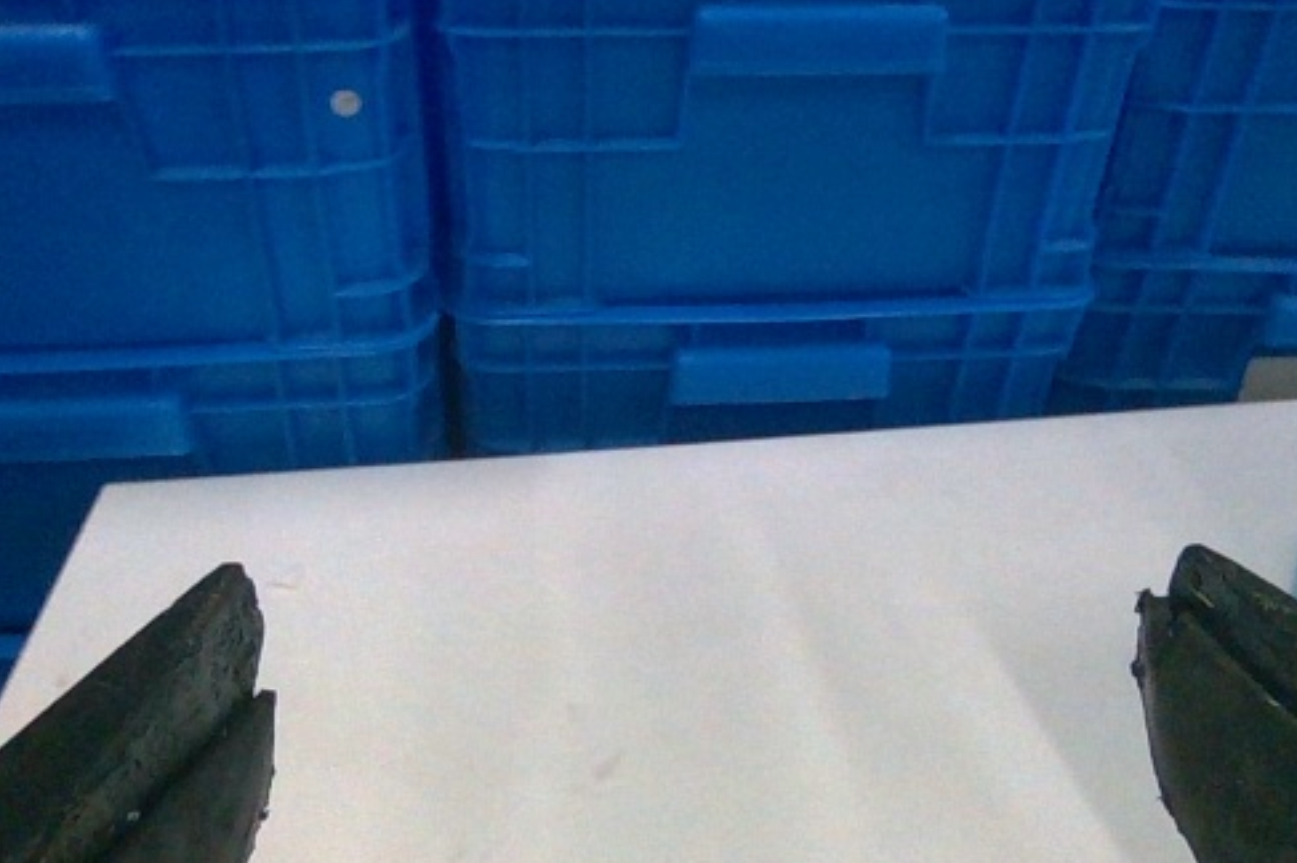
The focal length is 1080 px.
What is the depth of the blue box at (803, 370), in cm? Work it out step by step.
True size ≈ 29.6 cm
Endpoints: (460, 386), (1059, 359)
Size in pixels = √((1059 − 460)² + (386 − 359)²) = 600 px
Depth = focal length × true size ÷ size in pixels = 1080 × 29.6 ÷ 600 = 53.3 cm
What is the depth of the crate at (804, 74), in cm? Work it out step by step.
True size ≈ 30.1 cm
Endpoints: (436, 86), (1131, 64)
Size in pixels = √((1131 − 436)² + (86 − 64)²) = 695 px
Depth = focal length × true size ÷ size in pixels = 1080 × 30.1 ÷ 695 = 46.8 cm
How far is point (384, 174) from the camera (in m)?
0.434
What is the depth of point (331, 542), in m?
0.438
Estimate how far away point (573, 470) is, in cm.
48.0
